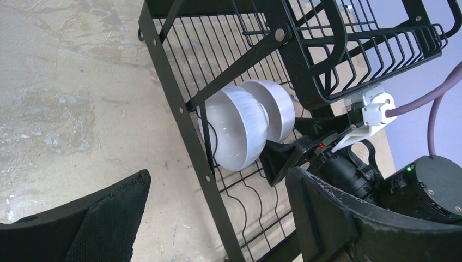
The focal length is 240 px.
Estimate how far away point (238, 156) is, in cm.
29.8
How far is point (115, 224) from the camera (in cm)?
10.3
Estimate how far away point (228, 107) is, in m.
0.280
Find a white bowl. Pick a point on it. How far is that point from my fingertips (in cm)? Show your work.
Where the fingertips would meet: pixel (222, 173), depth ≈ 14.8 cm
White bowl: pixel (268, 92), depth ≈ 31.7 cm
Ahead = object depth − fingertip depth = 31.7 − 14.8 = 16.9 cm
Right of the fingertips ≈ 5.4 cm
Down from the fingertips ≈ -8.0 cm
Total distance = √(ahead² + right² + down²) = √(16.9² + 5.4² + (-8.0)²) = 19.5 cm
